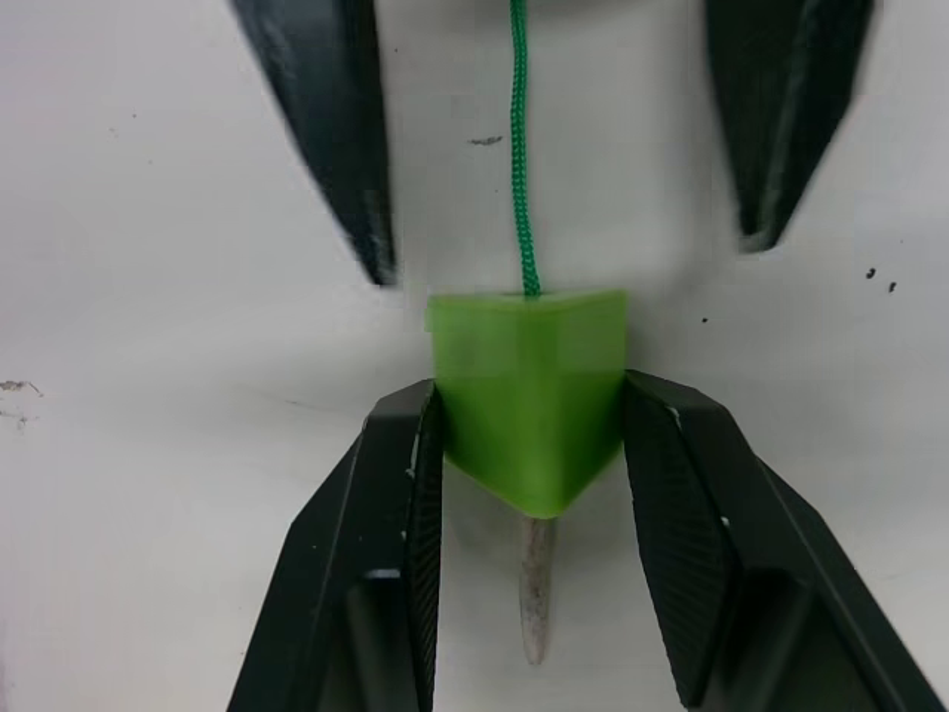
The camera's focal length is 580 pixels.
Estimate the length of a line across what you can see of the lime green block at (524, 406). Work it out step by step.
Real span ~ 2.8 cm
Endpoints: (445, 409), (620, 403)
Span in the image = sqrt((620 - 445)**2 + (409 - 403)**2) = 175 px
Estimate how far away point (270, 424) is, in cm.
10.1
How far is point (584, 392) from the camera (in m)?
0.086
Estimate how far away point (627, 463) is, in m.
0.091
